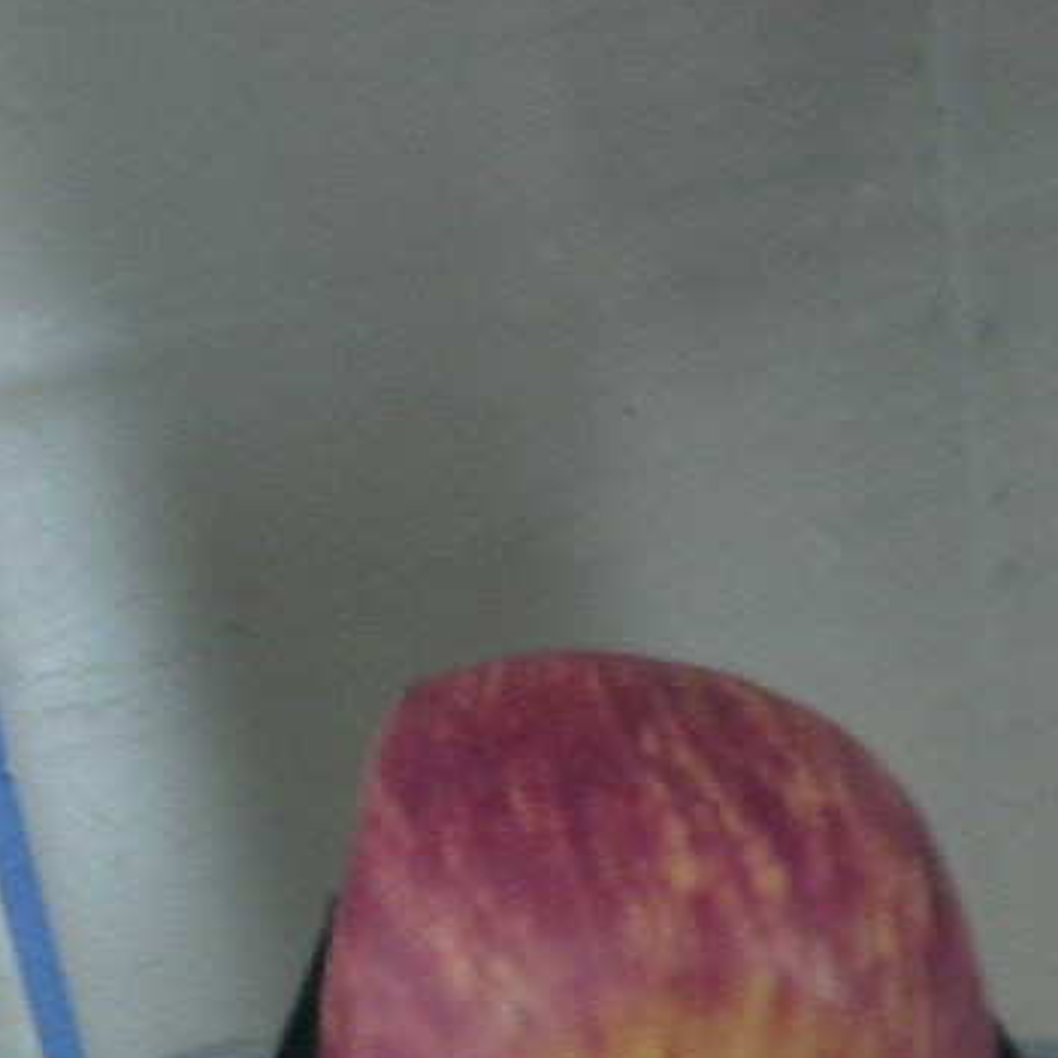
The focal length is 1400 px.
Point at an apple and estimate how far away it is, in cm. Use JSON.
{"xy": [654, 983], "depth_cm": 10.4}
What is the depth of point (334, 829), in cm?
29.0
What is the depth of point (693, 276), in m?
0.268
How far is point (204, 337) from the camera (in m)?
0.266
